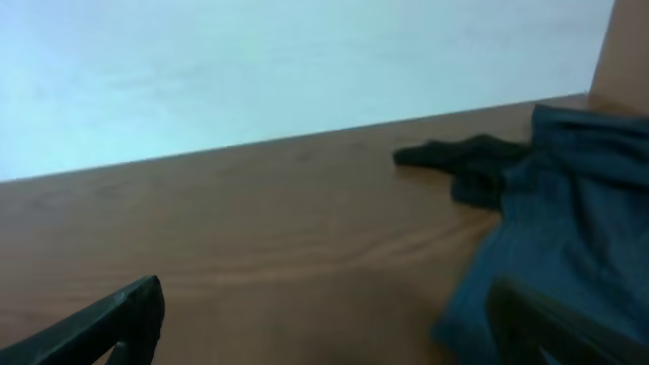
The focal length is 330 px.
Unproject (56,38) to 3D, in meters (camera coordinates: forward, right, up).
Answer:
(0.498, -0.405, 0.219)

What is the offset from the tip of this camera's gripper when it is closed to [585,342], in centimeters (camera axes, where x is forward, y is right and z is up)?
(-3.4, 5.0, 0.5)

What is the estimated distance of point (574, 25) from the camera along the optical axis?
1.805 feet

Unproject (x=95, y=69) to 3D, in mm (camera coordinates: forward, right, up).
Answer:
(525, -364, 180)

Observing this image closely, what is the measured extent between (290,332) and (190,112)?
0.438 meters

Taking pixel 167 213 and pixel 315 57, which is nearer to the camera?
pixel 167 213

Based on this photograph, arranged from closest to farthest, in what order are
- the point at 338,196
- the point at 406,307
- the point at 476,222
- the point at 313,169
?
1. the point at 406,307
2. the point at 476,222
3. the point at 338,196
4. the point at 313,169

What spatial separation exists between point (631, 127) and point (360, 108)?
14.62 inches

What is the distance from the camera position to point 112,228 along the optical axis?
1.436 ft

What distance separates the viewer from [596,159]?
305mm

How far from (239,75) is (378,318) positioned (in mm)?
441

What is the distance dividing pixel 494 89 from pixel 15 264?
0.765 m

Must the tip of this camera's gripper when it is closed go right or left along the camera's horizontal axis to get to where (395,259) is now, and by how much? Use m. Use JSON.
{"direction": "right", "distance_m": 0.074}

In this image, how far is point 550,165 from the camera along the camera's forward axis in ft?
1.082

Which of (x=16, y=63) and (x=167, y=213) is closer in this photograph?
(x=167, y=213)

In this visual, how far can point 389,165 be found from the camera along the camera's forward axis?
0.484 m

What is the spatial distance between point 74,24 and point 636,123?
0.788 metres

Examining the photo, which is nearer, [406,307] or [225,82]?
[406,307]

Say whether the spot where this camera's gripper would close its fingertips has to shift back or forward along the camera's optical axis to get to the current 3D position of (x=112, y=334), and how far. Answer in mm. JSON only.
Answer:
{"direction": "back", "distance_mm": 22}

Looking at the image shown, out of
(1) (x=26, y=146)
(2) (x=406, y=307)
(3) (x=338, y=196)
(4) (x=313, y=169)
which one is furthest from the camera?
(1) (x=26, y=146)

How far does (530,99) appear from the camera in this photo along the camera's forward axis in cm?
61.4

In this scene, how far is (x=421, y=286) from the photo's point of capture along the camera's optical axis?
0.295 m

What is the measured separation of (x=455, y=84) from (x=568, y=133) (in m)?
0.207

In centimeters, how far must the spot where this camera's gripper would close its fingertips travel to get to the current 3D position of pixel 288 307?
21.7

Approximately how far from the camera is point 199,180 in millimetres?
519

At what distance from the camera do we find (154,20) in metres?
0.497

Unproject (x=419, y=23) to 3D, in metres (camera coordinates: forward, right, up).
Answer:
(0.529, 0.158, 0.254)
